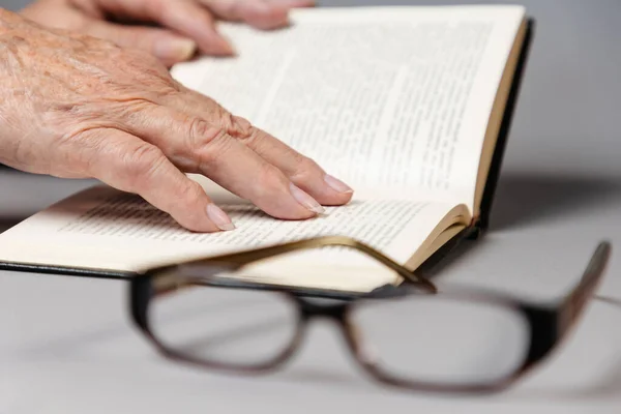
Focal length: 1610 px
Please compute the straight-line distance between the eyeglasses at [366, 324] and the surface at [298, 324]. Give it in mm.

22 mm

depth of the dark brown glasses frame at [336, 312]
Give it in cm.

48.3 cm

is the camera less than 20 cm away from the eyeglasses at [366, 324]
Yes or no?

No

